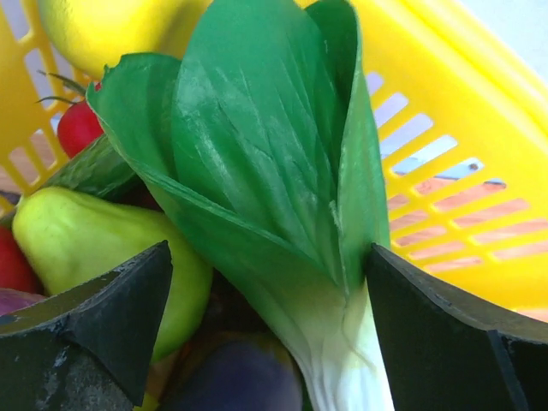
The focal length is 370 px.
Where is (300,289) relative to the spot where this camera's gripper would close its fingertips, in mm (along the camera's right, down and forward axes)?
(12, 12, -15)

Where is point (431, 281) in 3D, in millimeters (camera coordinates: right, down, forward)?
(45, 22, 105)

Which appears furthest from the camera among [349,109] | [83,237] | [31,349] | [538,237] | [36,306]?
[538,237]

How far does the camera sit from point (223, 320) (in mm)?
180

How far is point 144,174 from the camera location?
0.381 ft

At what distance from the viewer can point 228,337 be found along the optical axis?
0.551ft

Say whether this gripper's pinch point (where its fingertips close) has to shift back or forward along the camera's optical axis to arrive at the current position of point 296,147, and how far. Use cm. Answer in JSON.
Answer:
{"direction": "back", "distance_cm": 3.2}

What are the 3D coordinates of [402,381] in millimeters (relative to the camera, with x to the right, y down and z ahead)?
(38, 52, 108)

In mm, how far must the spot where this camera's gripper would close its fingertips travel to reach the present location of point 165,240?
42

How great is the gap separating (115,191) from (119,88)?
0.202 ft

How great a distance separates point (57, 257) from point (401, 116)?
16.3 centimetres

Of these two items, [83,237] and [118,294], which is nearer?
[118,294]

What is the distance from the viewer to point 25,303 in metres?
0.108

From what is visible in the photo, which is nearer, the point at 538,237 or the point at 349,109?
the point at 349,109

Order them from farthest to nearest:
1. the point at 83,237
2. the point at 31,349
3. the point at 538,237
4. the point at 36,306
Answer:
the point at 538,237, the point at 83,237, the point at 36,306, the point at 31,349

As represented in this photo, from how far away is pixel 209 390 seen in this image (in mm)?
148

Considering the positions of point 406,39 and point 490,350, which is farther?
point 406,39

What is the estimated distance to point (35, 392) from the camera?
0.062m

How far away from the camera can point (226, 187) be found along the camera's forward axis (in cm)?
11.5

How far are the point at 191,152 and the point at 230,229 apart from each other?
28 millimetres

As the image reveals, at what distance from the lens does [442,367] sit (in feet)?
0.276

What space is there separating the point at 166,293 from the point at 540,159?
165mm

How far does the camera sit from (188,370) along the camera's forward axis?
161 millimetres

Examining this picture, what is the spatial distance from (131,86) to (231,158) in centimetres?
4.4

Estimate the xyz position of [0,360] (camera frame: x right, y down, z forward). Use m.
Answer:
(-0.040, 0.023, 0.053)

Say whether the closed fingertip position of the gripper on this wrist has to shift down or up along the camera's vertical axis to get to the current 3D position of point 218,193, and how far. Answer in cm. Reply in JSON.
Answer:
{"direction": "up", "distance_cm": 2.3}

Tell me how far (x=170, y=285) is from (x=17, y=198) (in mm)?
118
